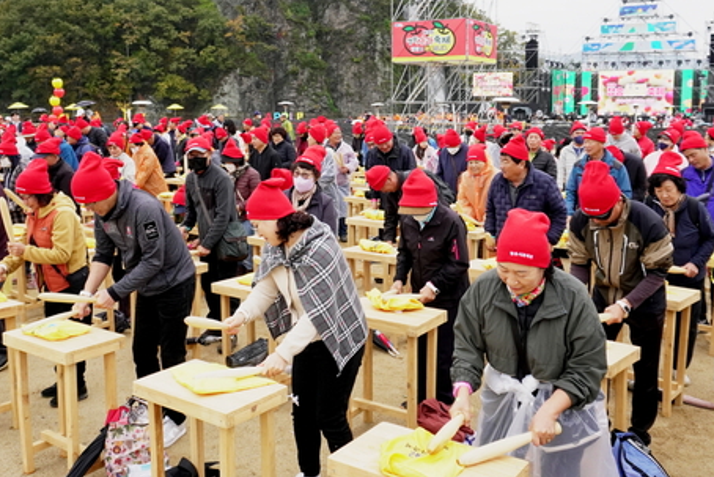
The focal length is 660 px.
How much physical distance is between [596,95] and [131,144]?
46.5m

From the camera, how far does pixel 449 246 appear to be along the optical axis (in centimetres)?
456

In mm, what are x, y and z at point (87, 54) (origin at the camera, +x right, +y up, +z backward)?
(-16638, 11337, -39581)

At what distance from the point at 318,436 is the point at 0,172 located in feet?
38.7

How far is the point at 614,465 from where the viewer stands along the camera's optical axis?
2.92 m

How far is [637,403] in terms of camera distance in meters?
4.51

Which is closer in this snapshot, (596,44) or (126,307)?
(126,307)

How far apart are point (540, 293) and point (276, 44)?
46.5 meters

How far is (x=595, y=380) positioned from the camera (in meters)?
2.69

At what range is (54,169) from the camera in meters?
6.18

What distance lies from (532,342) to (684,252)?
295 centimetres

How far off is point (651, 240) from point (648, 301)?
19.1 inches

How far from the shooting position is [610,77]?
4710cm

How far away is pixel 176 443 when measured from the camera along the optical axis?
4.70 meters

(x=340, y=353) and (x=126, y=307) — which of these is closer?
(x=340, y=353)

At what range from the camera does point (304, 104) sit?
153ft

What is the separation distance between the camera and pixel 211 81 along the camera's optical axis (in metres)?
43.7

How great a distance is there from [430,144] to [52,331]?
1144cm

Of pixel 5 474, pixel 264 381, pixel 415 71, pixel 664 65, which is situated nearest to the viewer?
pixel 264 381

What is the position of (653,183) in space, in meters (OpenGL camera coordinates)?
(2.19, 0.41, -4.90)

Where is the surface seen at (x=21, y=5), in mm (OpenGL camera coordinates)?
(-19993, 13837, -37904)

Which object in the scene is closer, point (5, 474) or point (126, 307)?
point (5, 474)

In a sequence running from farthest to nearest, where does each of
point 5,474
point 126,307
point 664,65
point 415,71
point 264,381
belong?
point 664,65 → point 415,71 → point 126,307 → point 5,474 → point 264,381
